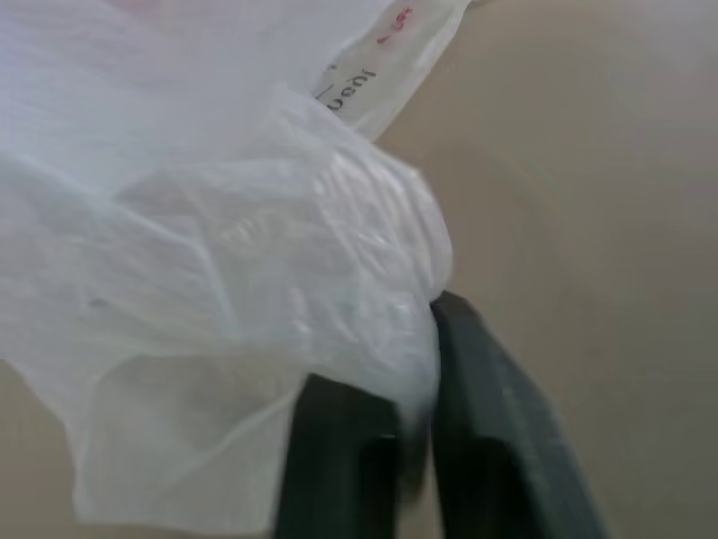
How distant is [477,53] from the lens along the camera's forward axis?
21.8 cm

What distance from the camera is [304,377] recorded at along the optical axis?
6.3cm

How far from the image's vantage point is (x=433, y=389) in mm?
66

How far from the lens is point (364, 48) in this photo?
23.2cm

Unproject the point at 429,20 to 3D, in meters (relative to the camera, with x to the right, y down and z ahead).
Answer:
(0.036, -0.134, 0.233)

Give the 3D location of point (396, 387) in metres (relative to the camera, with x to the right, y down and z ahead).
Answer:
(0.005, 0.017, 0.065)

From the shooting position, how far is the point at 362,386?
0.07 metres

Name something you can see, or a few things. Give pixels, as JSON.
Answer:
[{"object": "plastic bag", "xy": [226, 248]}]

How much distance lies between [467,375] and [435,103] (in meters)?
0.17

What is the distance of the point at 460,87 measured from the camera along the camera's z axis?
0.677 feet

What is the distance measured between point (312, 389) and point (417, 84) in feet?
0.67

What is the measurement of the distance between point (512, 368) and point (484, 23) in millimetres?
226

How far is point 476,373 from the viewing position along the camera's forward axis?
6.3 cm

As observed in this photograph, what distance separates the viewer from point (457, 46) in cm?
22.9

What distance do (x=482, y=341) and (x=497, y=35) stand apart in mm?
208
